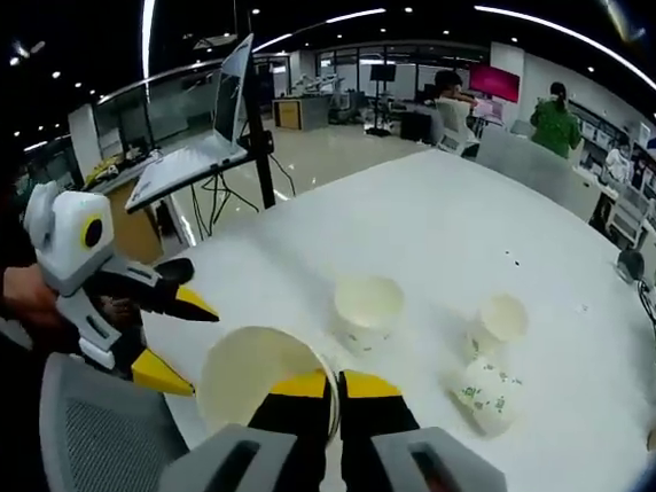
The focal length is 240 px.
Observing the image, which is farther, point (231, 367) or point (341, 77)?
point (341, 77)

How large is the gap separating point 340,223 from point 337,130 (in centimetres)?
434.6

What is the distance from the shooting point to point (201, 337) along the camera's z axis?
28.9 centimetres

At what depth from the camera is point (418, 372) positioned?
0.807 ft

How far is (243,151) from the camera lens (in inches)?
16.88

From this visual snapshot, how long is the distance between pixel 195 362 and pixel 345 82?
19.578 feet

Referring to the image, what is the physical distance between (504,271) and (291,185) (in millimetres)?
2139

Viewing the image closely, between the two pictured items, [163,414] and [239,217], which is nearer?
[163,414]

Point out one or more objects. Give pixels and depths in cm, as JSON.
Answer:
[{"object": "cup", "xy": [484, 395], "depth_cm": 16.6}]

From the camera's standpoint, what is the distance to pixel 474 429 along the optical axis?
0.174 meters

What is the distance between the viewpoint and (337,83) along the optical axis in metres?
4.193

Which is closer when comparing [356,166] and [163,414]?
[163,414]

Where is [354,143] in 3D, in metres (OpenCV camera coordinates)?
(0.402, -1.554, 3.404)

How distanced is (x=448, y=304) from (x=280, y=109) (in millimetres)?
5001

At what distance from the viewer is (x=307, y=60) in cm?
458.7

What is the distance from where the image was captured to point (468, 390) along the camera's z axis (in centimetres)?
18.2

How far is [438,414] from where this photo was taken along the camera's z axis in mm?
199

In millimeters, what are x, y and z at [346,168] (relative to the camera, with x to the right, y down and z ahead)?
(209, -876, 2591)
